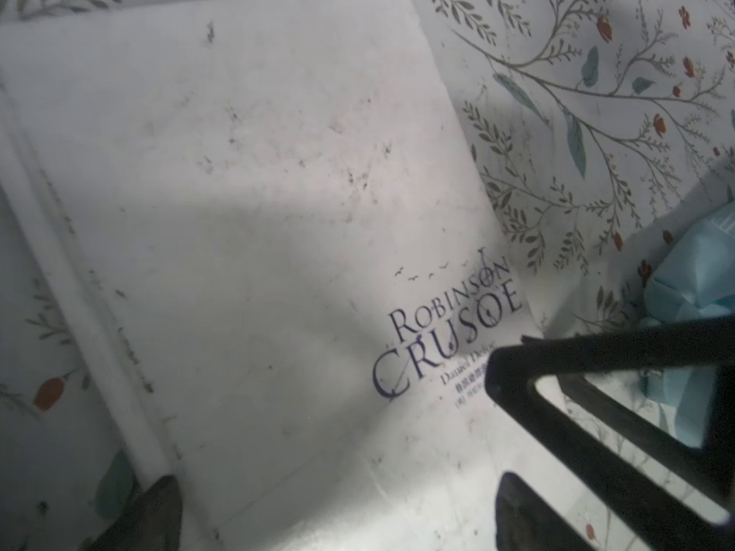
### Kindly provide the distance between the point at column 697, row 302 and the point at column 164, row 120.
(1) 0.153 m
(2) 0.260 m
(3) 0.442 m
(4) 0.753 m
(2)

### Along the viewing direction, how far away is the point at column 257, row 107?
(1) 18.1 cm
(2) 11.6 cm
(2)

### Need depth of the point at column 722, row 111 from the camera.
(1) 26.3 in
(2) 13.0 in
(2)

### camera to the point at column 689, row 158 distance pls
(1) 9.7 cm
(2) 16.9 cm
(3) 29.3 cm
(3)

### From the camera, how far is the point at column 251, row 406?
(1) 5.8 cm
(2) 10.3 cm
(2)

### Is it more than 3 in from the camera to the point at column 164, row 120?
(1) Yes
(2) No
(1)

